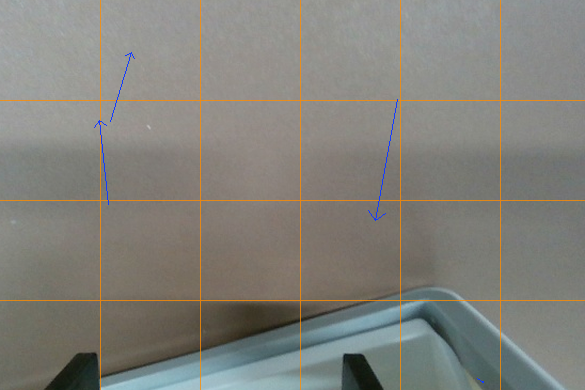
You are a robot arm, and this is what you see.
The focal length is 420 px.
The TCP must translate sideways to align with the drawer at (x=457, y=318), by 4.0 inches right.
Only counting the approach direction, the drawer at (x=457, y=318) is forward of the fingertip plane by 0.6 inches.
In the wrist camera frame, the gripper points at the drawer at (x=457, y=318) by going up.
